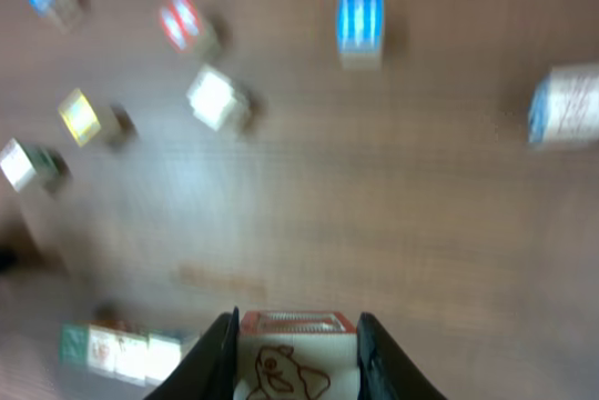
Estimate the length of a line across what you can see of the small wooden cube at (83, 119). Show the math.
Real size ≈ 4.2 cm
Endpoints: (68, 128), (110, 106)
Size in the image = √((110 - 68)² + (128 - 106)²) = 47 px
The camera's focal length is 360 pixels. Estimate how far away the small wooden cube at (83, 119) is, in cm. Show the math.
Distance = focal length · real size / size in the image = 360 · 4.2 / 47 = 32.2 cm
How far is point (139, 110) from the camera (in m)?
0.334
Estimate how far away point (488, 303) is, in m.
0.242
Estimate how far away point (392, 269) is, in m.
0.261
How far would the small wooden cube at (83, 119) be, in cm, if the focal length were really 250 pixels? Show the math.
Distance = focal length · real size / size in the image = 250 · 4.2 / 47 = 22.3 cm
